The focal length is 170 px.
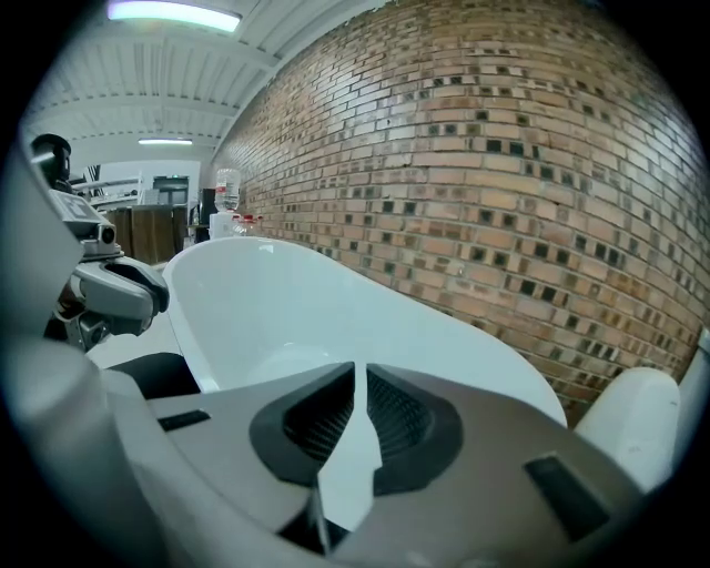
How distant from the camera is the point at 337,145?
2.314 ft

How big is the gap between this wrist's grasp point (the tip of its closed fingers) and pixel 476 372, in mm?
551

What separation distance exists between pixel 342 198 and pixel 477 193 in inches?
22.43

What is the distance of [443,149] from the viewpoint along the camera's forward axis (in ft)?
1.467

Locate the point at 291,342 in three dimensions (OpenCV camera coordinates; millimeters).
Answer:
(-333, 317, 807)

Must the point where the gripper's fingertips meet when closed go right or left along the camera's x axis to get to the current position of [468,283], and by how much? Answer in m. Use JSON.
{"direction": "right", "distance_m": 0.384}

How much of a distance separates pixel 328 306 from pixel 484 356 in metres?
0.653

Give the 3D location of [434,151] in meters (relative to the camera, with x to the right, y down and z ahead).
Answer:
(0.276, -0.456, 0.467)

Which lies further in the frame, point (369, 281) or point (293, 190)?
point (293, 190)

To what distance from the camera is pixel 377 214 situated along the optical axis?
25.91 inches

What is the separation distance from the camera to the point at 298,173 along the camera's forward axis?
36.33 inches

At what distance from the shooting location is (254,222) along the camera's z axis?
1.053 meters

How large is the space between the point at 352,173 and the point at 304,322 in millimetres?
761

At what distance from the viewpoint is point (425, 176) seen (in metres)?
0.511

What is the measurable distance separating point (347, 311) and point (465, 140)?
80.3 cm

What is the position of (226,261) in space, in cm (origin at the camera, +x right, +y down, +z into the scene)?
(-59.6, -9.2, 66.1)

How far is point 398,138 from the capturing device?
1.729ft

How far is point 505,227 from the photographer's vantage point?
394 mm

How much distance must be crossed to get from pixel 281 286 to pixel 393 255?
57.8 cm

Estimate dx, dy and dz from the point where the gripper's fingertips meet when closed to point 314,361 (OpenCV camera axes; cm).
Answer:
(-19.1, 33.3, 64.2)

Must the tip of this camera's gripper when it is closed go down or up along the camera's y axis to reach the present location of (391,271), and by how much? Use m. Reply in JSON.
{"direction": "up", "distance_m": 0.093}

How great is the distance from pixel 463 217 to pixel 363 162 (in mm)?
481

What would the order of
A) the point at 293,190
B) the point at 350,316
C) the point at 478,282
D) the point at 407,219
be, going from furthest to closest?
1. the point at 293,190
2. the point at 350,316
3. the point at 407,219
4. the point at 478,282

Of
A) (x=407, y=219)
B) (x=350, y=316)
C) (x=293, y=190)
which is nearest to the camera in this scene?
(x=407, y=219)

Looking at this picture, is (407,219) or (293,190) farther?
(293,190)

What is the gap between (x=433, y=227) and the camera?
535 millimetres

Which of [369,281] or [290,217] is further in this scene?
[290,217]
